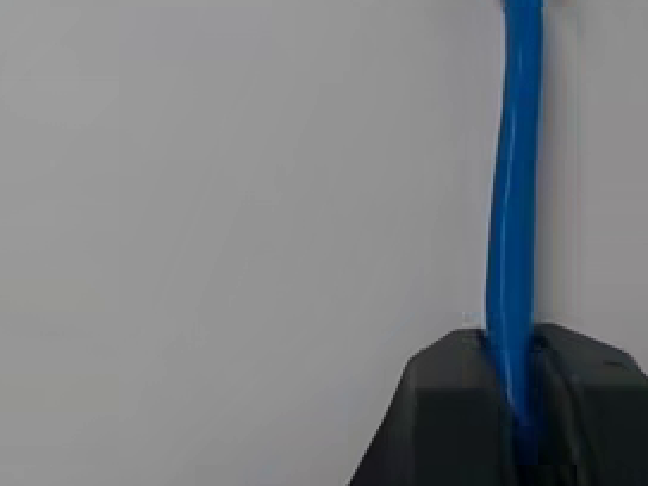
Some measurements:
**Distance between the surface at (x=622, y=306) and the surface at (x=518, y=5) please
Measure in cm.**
4.1

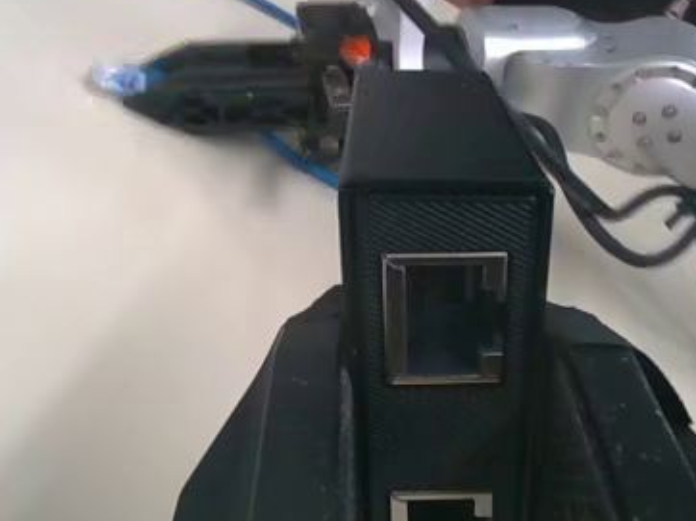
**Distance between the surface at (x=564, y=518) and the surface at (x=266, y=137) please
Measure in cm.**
28.0

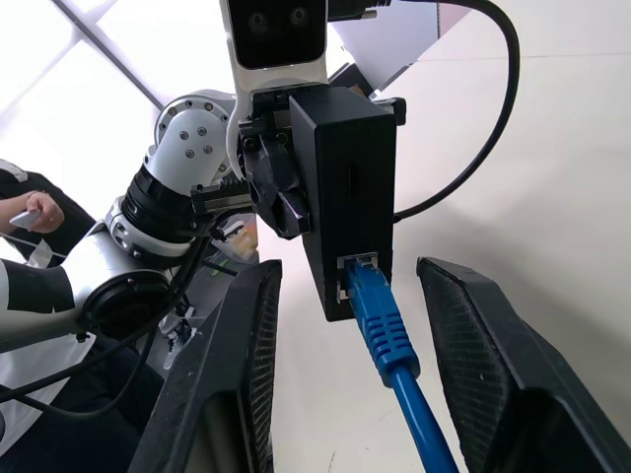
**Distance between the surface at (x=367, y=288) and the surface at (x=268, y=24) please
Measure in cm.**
11.1

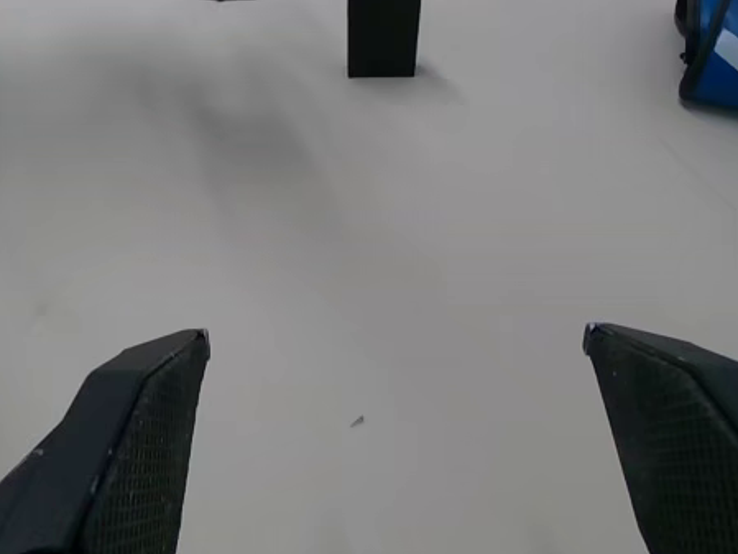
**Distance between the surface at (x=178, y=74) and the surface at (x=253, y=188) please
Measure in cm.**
11.6

